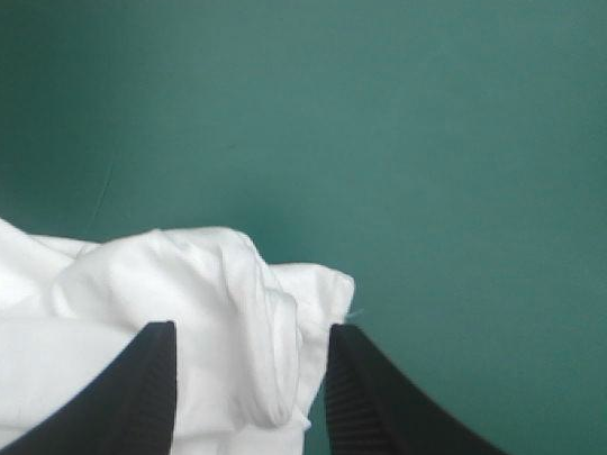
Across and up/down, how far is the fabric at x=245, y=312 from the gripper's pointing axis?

0.2 cm left, 2.3 cm down

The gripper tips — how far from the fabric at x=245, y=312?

around 6.5 cm

